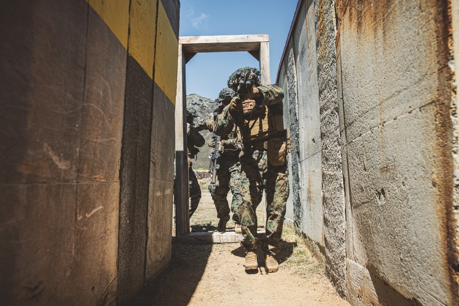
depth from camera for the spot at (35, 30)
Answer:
Depth: 55.2 in.
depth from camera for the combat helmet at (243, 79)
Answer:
Depth: 108.3 in.
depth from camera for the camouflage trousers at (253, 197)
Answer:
Depth: 116.7 in.
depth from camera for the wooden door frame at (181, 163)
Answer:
Depth: 143.7 in.
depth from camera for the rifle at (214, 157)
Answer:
Depth: 175.6 in.
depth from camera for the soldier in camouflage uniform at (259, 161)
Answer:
Depth: 117.9 in.
